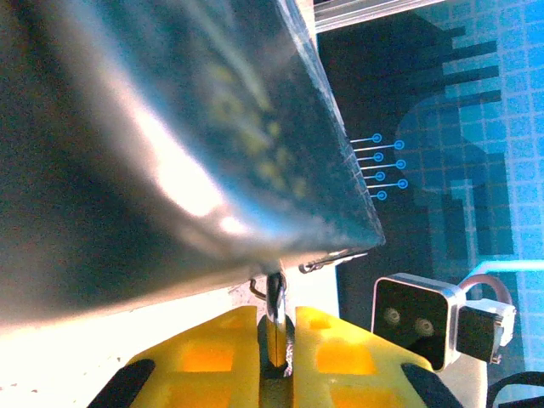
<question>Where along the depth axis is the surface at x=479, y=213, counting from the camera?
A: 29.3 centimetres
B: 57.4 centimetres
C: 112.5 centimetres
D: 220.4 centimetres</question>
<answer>B: 57.4 centimetres</answer>
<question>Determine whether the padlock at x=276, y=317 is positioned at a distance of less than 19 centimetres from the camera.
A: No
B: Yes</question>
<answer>B: Yes</answer>
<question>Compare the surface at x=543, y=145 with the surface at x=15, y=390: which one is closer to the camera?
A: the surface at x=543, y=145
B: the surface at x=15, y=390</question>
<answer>B: the surface at x=15, y=390</answer>
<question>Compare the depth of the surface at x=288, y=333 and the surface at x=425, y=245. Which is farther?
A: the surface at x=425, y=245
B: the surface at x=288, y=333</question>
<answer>A: the surface at x=425, y=245</answer>
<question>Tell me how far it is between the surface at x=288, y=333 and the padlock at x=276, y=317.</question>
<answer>0.5 centimetres.</answer>
